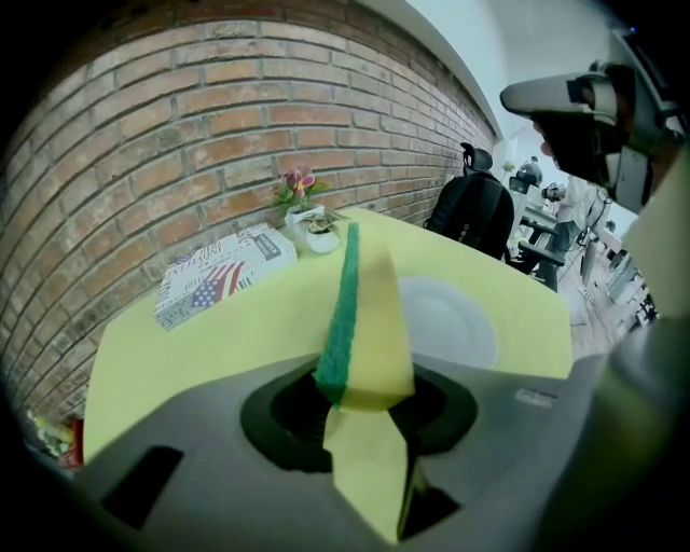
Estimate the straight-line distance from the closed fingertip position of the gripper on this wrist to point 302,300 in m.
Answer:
0.126

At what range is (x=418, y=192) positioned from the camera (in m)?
0.737

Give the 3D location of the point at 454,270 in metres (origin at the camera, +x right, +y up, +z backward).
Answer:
(0.174, 0.006, -0.242)

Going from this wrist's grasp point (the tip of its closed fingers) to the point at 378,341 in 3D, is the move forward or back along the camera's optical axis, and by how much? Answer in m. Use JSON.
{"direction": "back", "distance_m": 0.029}

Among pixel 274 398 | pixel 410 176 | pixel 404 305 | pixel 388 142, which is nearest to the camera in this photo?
pixel 274 398

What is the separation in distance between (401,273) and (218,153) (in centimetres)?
41.6

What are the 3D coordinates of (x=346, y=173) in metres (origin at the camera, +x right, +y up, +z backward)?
(-0.008, 0.302, -0.441)

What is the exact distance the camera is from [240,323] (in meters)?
0.183

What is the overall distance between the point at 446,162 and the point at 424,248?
92.4cm

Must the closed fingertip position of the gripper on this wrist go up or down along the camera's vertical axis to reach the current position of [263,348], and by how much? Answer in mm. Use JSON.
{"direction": "down", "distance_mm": 30}

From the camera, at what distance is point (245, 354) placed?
0.153 metres

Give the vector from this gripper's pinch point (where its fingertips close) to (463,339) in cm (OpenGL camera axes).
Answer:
(11.6, -1.8, -4.0)

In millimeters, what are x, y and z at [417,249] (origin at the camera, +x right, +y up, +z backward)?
(130, 47, -295)

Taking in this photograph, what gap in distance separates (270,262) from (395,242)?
23.6 cm

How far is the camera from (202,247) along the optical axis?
28.7 cm

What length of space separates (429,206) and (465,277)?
81.9cm

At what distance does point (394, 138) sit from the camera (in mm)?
479

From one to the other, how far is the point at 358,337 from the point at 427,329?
0.392 ft

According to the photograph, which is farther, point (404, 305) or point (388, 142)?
point (388, 142)

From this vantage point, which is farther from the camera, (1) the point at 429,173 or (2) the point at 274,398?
(1) the point at 429,173

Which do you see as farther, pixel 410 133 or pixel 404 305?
pixel 410 133

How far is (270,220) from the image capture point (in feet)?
1.211

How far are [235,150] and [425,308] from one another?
44.3 centimetres

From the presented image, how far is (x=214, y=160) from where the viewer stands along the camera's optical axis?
227mm

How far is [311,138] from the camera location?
328 millimetres

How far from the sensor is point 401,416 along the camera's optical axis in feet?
0.248

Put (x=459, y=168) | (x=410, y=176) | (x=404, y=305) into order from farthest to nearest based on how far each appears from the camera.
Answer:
(x=459, y=168) → (x=410, y=176) → (x=404, y=305)
